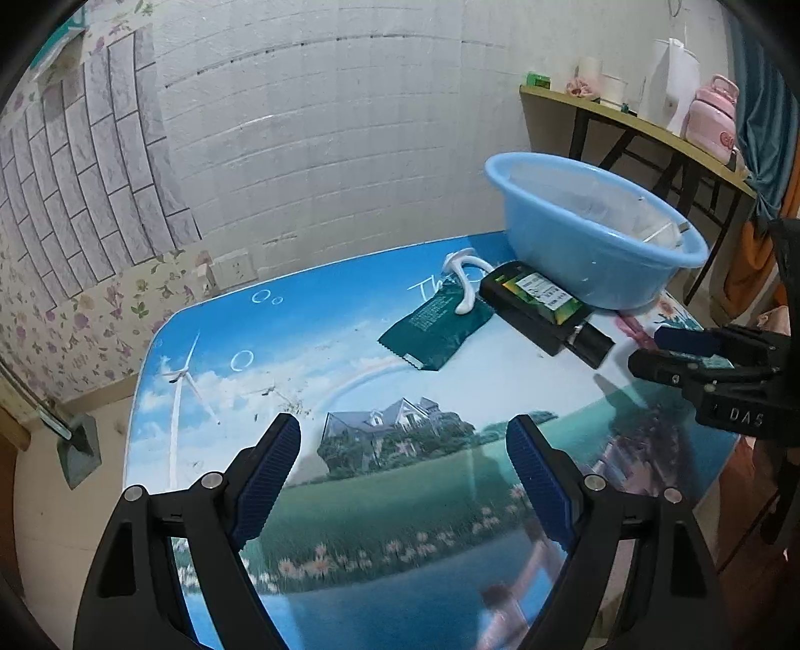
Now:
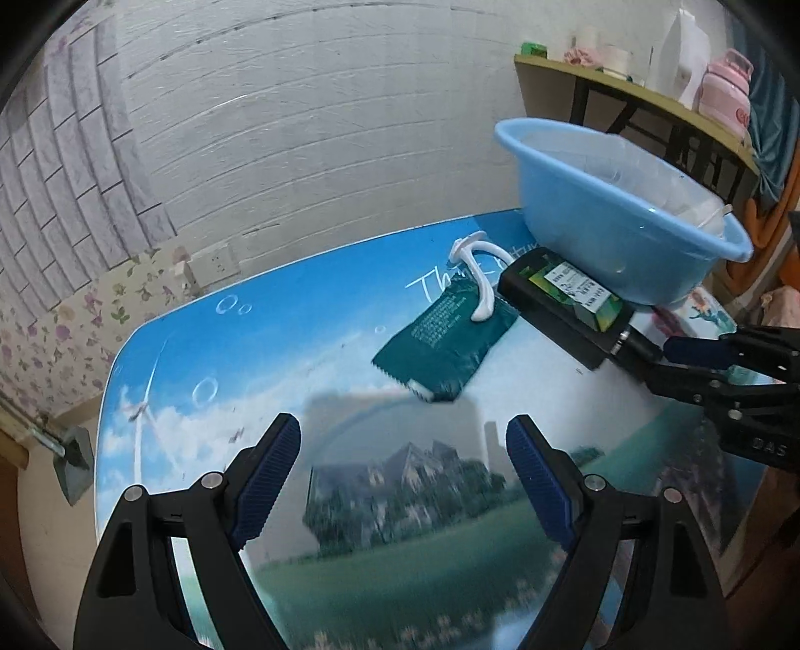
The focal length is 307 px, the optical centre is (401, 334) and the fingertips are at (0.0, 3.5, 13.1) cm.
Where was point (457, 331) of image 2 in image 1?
[444, 320]
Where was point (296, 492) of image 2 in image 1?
[313, 431]
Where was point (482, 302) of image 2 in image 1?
[464, 300]
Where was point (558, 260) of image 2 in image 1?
[530, 271]
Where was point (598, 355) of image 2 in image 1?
[557, 344]
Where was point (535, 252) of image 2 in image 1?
[510, 264]
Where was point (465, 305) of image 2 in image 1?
[452, 302]
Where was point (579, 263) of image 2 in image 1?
[548, 274]
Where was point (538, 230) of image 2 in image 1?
[517, 248]
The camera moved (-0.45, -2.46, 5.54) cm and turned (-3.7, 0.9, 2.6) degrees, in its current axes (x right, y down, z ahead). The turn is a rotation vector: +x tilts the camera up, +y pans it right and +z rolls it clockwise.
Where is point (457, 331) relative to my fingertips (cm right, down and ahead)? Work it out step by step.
Same point in image 1: (444, 320)
Lens distortion: small
Without the rotation = (444, 320) rotated by (3.7, -0.9, -2.6) degrees = (438, 298)
Disparity in y = 298 - 331 = -33 px
Pixels from centre = 298 - 334 = -36 px
Depth = (focal length * move down - pixels from centre * move ahead) / disparity = (307 * (-2.46) - (-36) * 5.54) / (-33) = (-755.22 - (-199.44)) / (-33) = -555.78 / (-33) = 16.8 cm
Right of the camera = (x - centre x) * depth / focal length = (457 - 401) * 16.8 / 307 = 3.1 cm
Down from the camera = (y - centre y) * depth / focal length = (331 - 334) * 16.8 / 307 = -0.2 cm
Offset = (right, down, depth) - fingertips = (3.1, -0.2, 16.8) - (0.0, 3.5, 13.1) = (3.1, -3.7, 3.7) cm
Between the fingers? no
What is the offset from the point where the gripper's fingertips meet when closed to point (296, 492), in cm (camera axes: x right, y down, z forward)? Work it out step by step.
Same point in image 1: (313, 431)
Lens distortion: too large to triangulate
Depth by eye ≈ 12.7 cm
Right of the camera ≈ -5.0 cm
Down from the camera ≈ 7.6 cm
Offset = (right, down, depth) - fingertips = (-5.0, 7.6, 12.7) - (0.0, 3.5, 13.1) = (-5.0, 4.1, -0.4) cm
Between the fingers? no
